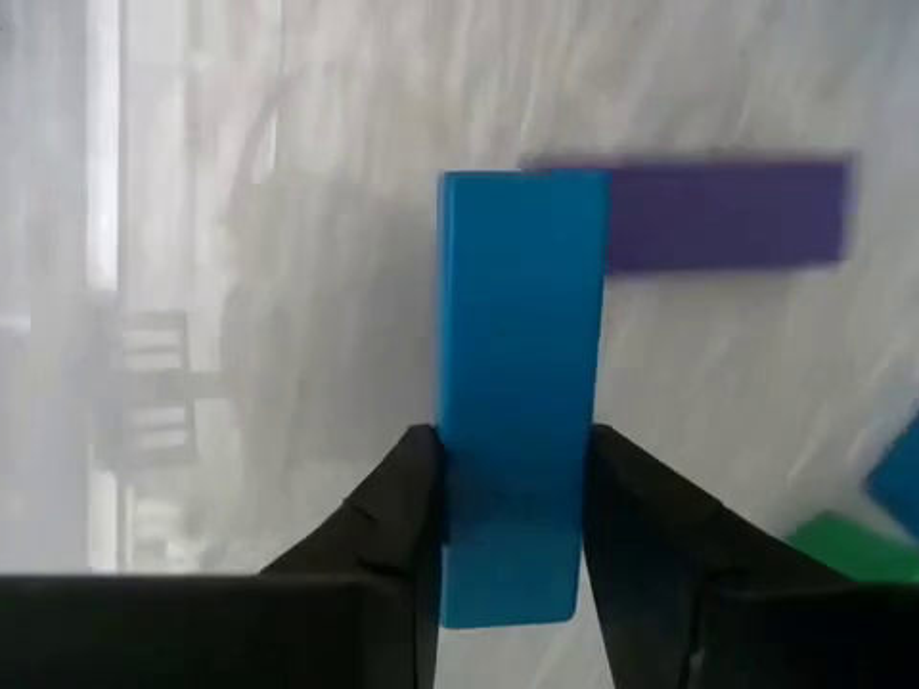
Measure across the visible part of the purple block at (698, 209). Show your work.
Physical size ≈ 2.3 cm
Edges: (697, 160), (700, 269)
Apparent size = √((700 - 697)² + (269 - 160)²) = 109 px
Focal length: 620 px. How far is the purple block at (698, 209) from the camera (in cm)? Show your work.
Depth = focal length × physical size / apparent size = 620 × 2.3 / 109 = 13.1 cm
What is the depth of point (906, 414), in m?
0.170
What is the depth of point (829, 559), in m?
0.157
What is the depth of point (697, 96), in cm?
14.2
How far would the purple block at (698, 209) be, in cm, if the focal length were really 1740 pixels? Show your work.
Depth = focal length × physical size / apparent size = 1740 × 2.3 / 109 = 36.7 cm
